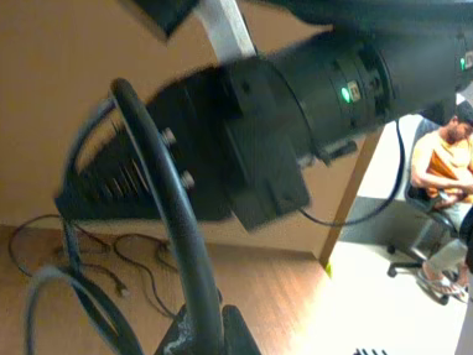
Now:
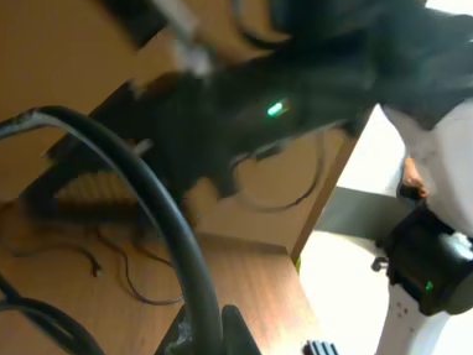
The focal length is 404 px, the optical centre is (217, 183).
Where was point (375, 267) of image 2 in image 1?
[391, 273]
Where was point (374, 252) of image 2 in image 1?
[389, 258]
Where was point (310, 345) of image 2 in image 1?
[360, 353]
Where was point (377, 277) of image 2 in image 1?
[398, 282]
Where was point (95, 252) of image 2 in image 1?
[118, 271]
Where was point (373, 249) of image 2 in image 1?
[387, 255]
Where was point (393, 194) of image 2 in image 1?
[401, 198]
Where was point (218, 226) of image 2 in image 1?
[241, 235]
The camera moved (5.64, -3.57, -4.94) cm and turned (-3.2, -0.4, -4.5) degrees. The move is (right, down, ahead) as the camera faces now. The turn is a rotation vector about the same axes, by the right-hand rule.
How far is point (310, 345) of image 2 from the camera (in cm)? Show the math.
Same point in image 1: (360, 353)
Lens distortion: small
Without the rotation = (360, 353) rotated by (3.2, 0.4, 4.5) degrees = (347, 338)
Shift in x = 347 - 310 = 37 px
Pixels from centre = 347 - 217 = 130 px
Depth = (focal length · move right - pixels from centre · move ahead) / shift = (404 · 5.64 - 130 · (-4.94)) / 37 = (2278.56 - (-642.2)) / 37 = 2920.76 / 37 = 78.9 cm
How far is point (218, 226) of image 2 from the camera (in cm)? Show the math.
Same point in image 1: (241, 235)
Lens distortion: small
Without the rotation = (241, 235) rotated by (3.2, 0.4, 4.5) degrees = (240, 214)
Shift in x = 240 - 218 = 22 px
Pixels from centre = 240 - 217 = 23 px
Depth = (focal length · move right - pixels from centre · move ahead) / shift = (404 · 5.64 - 23 · (-4.94)) / 22 = (2278.56 - (-113.62)) / 22 = 2392.18 / 22 = 108.7 cm
